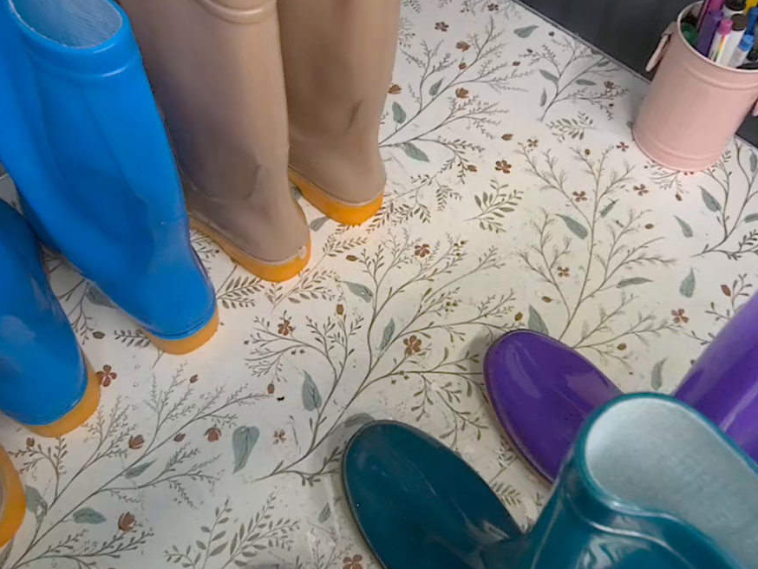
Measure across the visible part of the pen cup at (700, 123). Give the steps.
Actual size ≈ 10.6 cm
Opposite edges: (685, 171), (719, 64)
Apparent size = √((719 − 685)² + (171 − 64)²) = 112 px
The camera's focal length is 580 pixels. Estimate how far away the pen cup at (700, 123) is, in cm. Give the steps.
Distance from the camera = focal length × actual size / apparent size = 580 × 10.6 / 112 = 54.9 cm
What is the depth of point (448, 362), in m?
0.47
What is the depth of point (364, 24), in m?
0.36
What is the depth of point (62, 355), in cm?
38.9
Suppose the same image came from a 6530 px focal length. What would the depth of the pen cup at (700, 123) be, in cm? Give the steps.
Distance from the camera = focal length × actual size / apparent size = 6530 × 10.6 / 112 = 618.0 cm
